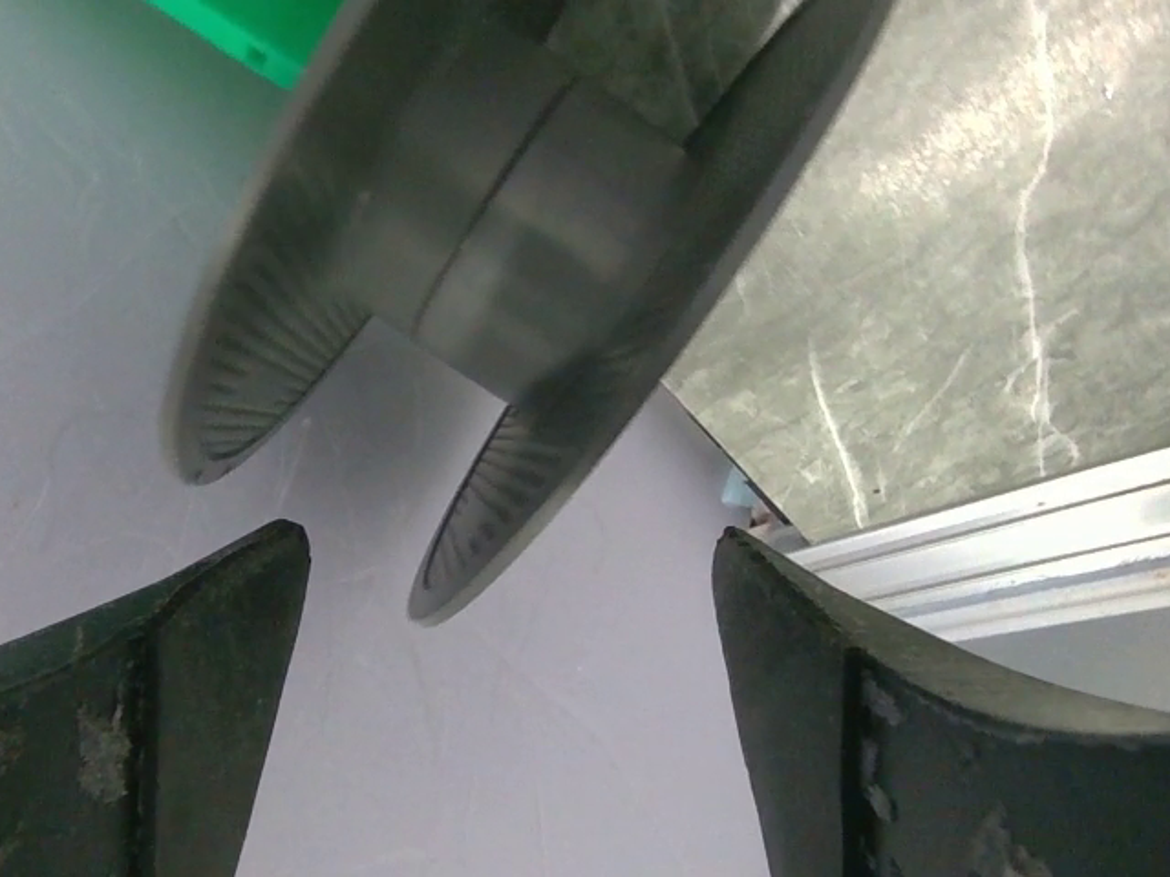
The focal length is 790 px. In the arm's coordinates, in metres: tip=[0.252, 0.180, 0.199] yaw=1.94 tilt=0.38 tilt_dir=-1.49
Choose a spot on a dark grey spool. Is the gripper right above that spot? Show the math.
Dark grey spool: pixel (534, 240)
Spot straight below the gripper: (598, 366)
Error right in the picture ≈ -0.020 m
Error up in the picture ≈ 0.024 m
Picture right, in the arm's axes = (cos(yaw), sin(yaw)) = (cos(1.94), sin(1.94)) = (-0.361, 0.933)
Picture up, in the arm's axes = (-sin(yaw), cos(yaw)) = (-0.933, -0.361)
Move = error right × picture right + error up × picture up = -0.020 × (-0.361, 0.933) + 0.024 × (-0.933, -0.361) = (-0.015, -0.027) m
Goal = tip + move = (0.252, 0.180) + (-0.015, -0.027) = (0.237, 0.153) m
Length of the move = √((-0.015)² + (-0.027)²) = 0.031 m
Lined up (within 0.02 m)? 0.031 ≥ 0.02, so no
